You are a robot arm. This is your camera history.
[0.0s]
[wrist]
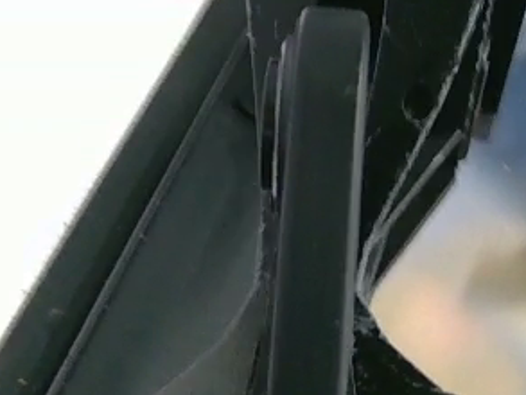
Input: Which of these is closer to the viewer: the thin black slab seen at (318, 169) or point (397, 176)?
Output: the thin black slab seen at (318, 169)
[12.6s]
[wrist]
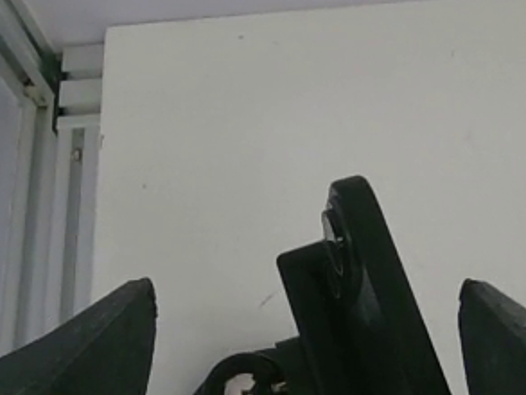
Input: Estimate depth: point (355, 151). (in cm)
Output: 44.4 centimetres
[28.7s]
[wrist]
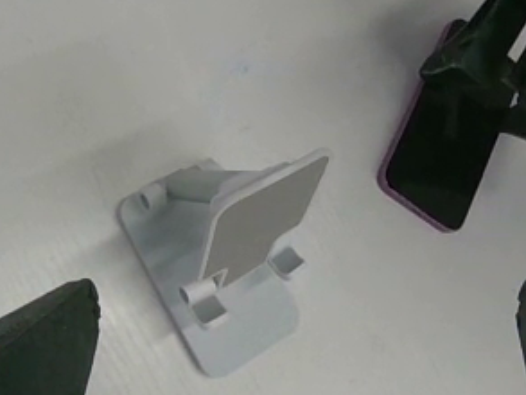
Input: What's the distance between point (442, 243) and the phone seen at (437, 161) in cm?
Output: 5.6 centimetres
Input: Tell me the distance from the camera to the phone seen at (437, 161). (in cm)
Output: 46.8 centimetres
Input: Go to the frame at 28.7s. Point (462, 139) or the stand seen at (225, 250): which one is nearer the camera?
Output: the stand seen at (225, 250)
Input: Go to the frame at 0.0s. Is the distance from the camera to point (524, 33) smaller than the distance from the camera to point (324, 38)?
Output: no
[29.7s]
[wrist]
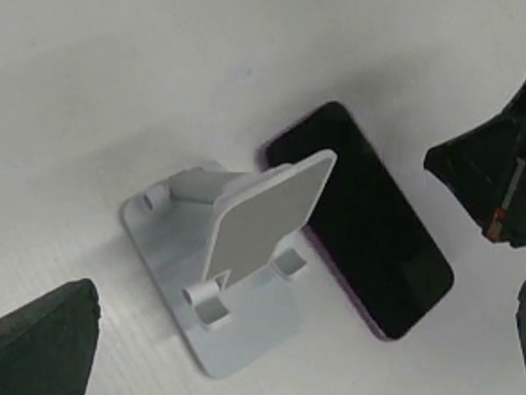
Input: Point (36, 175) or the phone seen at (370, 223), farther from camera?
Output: the phone seen at (370, 223)
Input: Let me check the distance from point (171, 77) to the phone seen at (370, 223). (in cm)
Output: 14.8 centimetres
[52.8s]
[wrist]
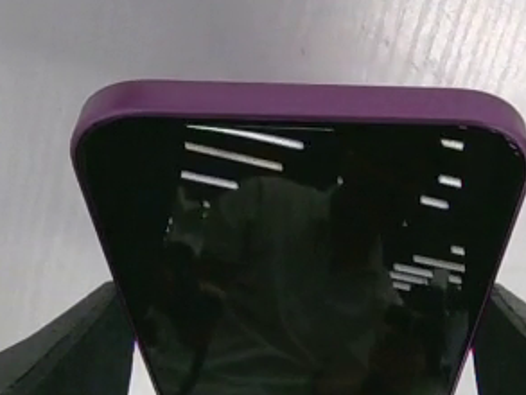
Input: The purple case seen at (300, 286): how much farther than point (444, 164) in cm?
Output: 2.4 centimetres
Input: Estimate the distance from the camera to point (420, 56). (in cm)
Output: 21.0 centimetres
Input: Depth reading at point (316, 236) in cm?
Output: 11.9 centimetres
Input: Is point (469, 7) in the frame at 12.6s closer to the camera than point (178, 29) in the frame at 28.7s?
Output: no
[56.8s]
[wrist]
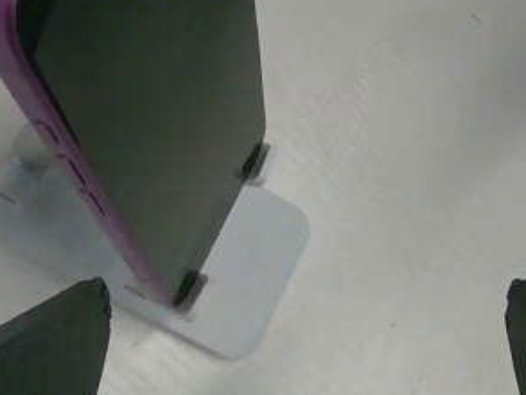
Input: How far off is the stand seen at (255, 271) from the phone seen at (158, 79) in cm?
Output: 14.0 centimetres
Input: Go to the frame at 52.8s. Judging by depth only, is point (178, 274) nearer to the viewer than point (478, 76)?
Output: yes
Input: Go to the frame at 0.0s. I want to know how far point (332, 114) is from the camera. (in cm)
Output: 8.6 centimetres
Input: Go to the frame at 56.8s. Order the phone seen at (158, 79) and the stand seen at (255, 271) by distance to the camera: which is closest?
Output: the phone
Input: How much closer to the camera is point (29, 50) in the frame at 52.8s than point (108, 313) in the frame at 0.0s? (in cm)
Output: 19.1 centimetres
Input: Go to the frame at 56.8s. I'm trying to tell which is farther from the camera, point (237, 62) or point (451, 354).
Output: point (451, 354)
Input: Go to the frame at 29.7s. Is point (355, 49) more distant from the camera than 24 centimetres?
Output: yes
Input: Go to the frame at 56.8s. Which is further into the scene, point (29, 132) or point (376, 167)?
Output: point (376, 167)
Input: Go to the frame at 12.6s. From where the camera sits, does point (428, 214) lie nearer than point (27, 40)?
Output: yes
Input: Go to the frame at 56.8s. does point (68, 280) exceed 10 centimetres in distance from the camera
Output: yes
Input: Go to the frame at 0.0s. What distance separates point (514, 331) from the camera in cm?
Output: 59.3 centimetres
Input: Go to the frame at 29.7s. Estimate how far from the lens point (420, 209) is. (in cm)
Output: 46.1 centimetres
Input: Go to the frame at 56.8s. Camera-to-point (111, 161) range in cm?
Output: 14.4 centimetres
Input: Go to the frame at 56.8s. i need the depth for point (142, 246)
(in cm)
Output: 18.0 centimetres
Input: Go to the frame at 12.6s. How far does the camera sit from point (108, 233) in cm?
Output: 43.9 centimetres
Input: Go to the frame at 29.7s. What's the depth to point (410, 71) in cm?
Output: 48.1 centimetres
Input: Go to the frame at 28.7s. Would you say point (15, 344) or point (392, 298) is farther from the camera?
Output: point (392, 298)
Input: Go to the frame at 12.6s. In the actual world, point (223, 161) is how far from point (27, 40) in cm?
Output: 16.6 centimetres
